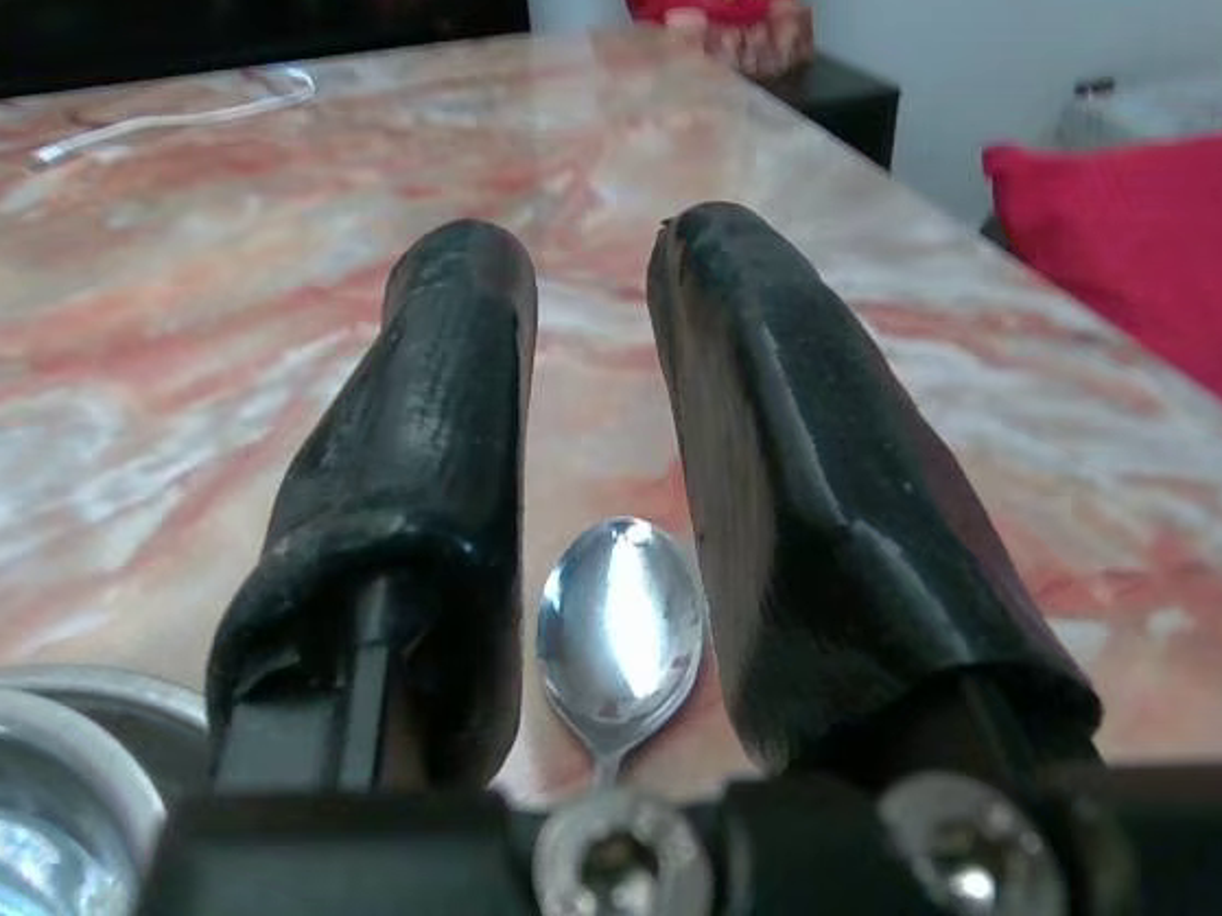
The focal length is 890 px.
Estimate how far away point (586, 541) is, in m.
0.229
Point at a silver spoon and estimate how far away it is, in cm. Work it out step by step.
Pixel: (621, 611)
Edge pixels: (574, 542), (666, 721)
Span in pixels = sqrt((666 - 574)^2 + (721 - 542)^2) = 201 px
True span: about 4.9 cm
Depth = focal length * true span / span in pixels = 890 * 4.9 / 201 = 21.7 cm
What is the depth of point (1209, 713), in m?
0.204
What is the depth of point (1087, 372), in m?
0.317
